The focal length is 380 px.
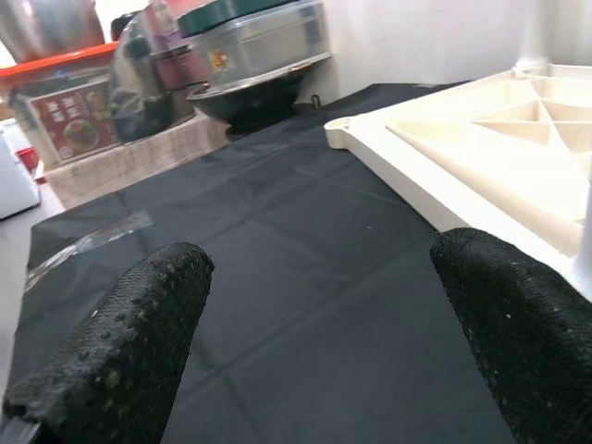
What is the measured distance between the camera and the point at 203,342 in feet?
0.919

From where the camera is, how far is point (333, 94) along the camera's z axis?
3.263ft

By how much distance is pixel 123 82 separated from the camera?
1041 millimetres

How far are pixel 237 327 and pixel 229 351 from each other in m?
0.023

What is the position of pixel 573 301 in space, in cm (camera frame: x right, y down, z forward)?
(4.7, 1.3, 6.3)

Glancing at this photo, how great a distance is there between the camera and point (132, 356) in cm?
6.1

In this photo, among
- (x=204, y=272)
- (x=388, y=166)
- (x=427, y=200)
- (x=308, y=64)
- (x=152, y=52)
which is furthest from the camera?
(x=152, y=52)

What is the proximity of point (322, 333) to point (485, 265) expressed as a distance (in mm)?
193

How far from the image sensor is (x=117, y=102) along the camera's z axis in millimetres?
1046

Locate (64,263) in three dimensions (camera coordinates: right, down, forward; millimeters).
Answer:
(-291, 49, 463)

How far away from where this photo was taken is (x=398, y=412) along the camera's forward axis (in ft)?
0.654

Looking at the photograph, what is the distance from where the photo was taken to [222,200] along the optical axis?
502 mm

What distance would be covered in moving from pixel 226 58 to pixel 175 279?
0.924m

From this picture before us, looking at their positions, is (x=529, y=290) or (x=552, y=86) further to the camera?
(x=552, y=86)

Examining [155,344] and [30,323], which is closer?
[155,344]

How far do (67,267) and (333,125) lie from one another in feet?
1.301

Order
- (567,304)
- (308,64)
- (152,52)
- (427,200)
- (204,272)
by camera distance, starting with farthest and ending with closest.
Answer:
(152,52), (308,64), (427,200), (204,272), (567,304)

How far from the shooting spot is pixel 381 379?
218 mm

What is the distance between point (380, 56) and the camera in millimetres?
823

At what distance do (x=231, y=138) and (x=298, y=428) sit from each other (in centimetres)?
83.7

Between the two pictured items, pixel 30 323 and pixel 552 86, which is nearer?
pixel 30 323

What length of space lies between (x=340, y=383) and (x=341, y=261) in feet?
0.387

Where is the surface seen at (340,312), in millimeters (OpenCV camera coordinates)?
(30, 64, 272)
